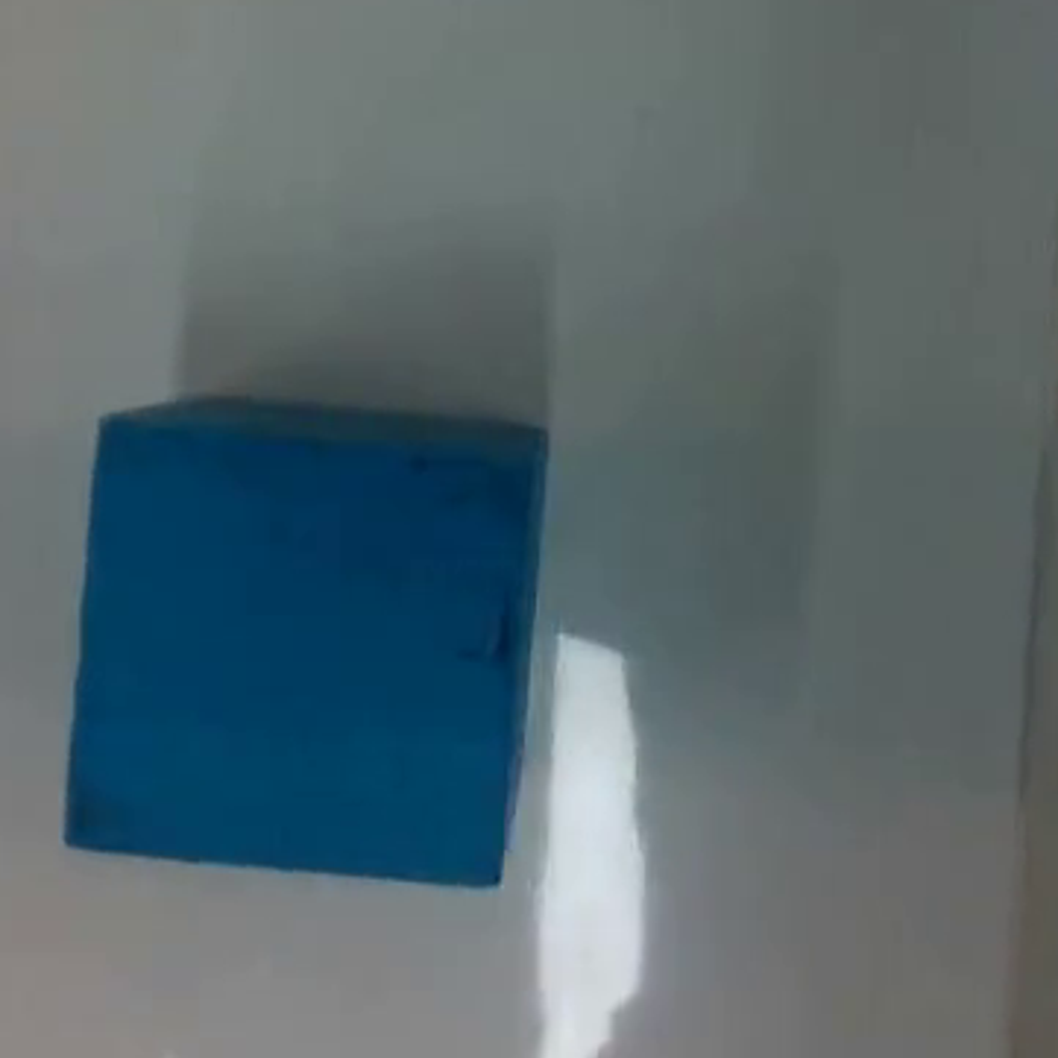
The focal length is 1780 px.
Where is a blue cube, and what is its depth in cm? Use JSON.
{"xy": [306, 640], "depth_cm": 19.7}
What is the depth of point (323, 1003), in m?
0.252
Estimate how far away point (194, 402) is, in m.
0.241
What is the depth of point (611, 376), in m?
0.247
